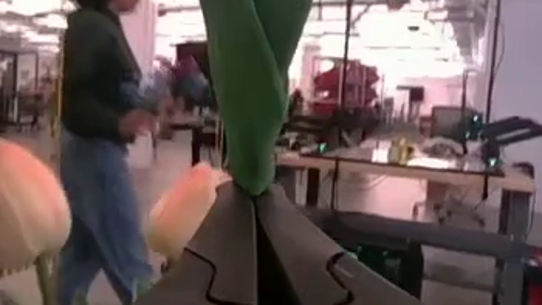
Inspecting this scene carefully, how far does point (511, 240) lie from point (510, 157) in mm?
605

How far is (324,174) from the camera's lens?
9.630 feet

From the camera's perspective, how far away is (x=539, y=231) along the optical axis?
15.906 ft

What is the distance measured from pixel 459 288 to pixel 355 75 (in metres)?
1.63

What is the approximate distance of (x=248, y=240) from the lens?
0.261 ft

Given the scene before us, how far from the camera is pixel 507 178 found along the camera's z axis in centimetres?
248.6

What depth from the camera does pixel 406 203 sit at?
11.037 ft

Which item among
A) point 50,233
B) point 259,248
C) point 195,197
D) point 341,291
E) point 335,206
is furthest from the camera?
point 335,206

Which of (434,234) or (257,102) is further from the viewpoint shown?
(434,234)

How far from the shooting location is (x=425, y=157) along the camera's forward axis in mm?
2897

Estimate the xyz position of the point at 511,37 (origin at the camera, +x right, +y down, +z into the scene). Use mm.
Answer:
(2506, -1217, 5572)

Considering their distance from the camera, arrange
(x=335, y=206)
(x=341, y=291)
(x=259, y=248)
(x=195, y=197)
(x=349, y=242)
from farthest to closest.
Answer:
1. (x=335, y=206)
2. (x=349, y=242)
3. (x=195, y=197)
4. (x=259, y=248)
5. (x=341, y=291)

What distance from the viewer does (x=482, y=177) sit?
2.49 metres

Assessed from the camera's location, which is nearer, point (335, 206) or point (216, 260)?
point (216, 260)

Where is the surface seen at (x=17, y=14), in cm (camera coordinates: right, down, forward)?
(-256.7, -139.5, 473.3)

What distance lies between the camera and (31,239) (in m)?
0.17

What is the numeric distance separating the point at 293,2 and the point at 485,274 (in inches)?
127.88

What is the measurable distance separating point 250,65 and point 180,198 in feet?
0.39

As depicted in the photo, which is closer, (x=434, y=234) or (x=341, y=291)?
(x=341, y=291)

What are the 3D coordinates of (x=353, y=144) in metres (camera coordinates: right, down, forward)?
(0.504, -0.053, 3.243)

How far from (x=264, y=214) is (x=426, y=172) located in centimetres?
251.6

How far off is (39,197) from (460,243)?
2593mm

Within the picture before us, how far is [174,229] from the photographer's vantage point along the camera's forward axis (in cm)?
20.4
